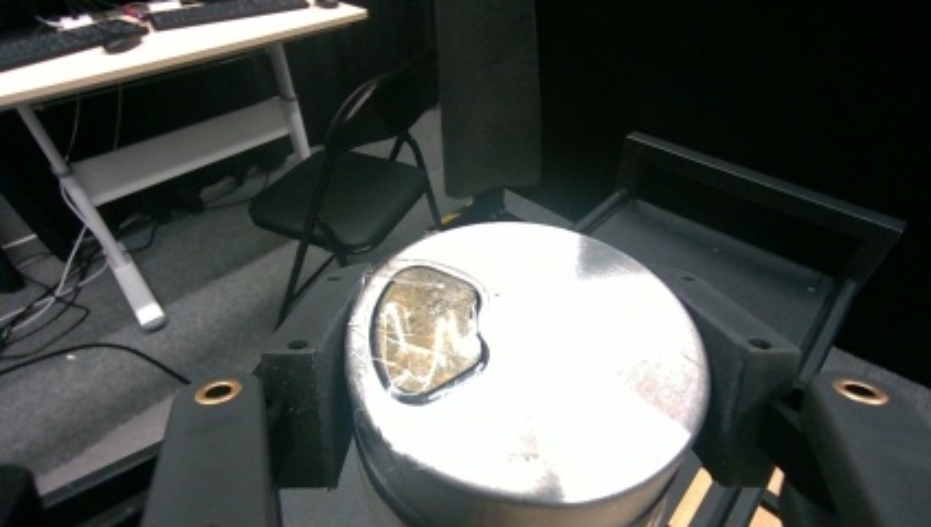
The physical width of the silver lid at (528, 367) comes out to six centimetres.
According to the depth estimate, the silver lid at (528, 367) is seven centimetres from the camera.
